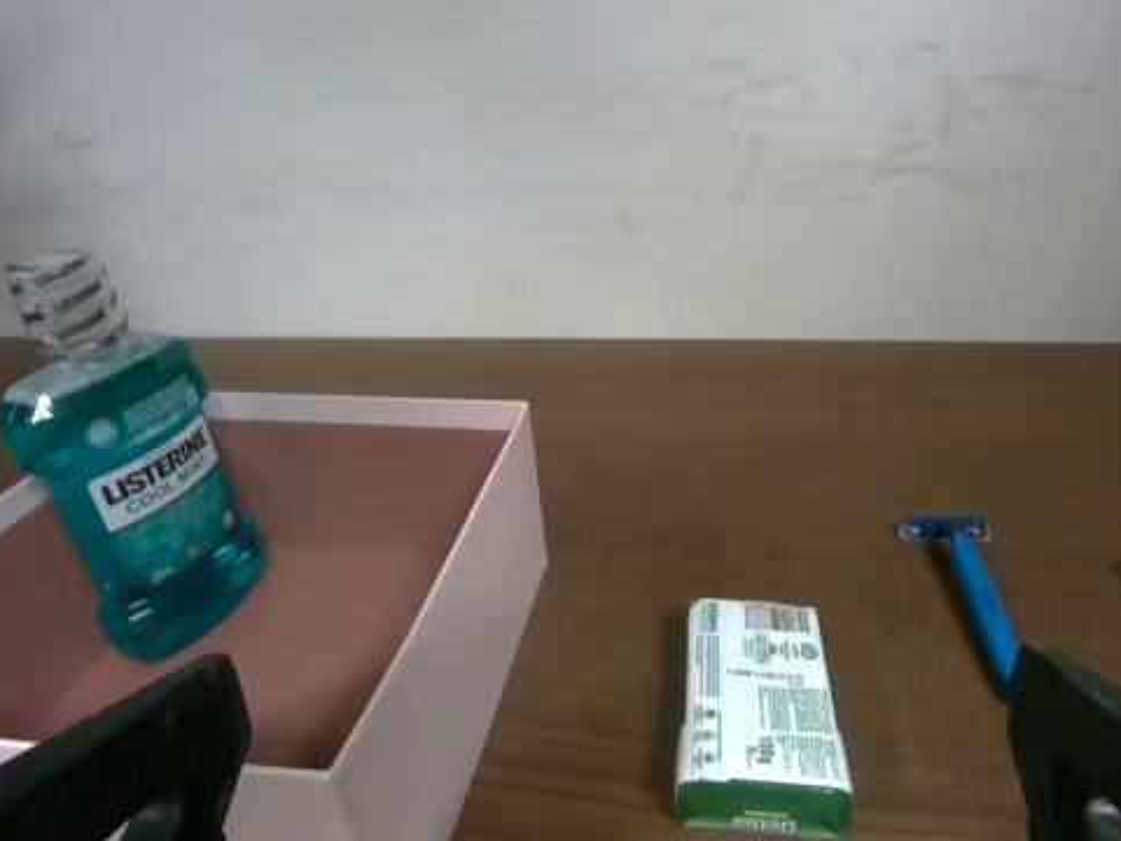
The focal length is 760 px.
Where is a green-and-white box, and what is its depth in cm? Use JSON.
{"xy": [762, 760], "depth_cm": 24.7}
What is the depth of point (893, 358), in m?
0.578
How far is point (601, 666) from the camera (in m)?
0.324
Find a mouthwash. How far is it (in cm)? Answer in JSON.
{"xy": [103, 424], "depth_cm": 28.4}
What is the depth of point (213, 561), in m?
0.342
